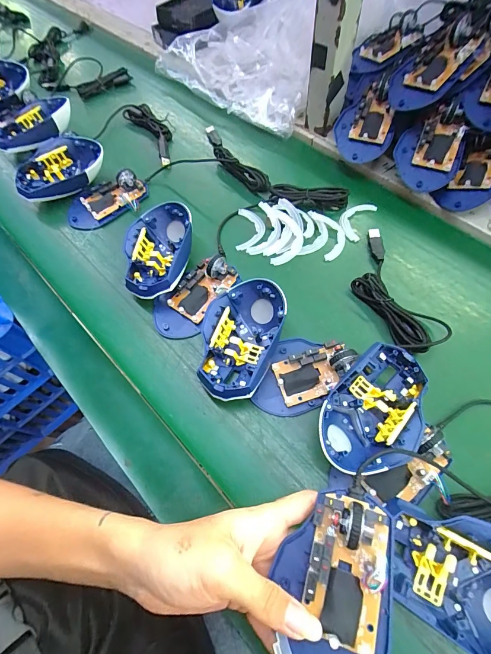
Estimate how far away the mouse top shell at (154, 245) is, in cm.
38.5
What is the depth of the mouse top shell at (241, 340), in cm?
32.8
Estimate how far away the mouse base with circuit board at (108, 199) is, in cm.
44.3
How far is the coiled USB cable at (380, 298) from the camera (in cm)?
35.2
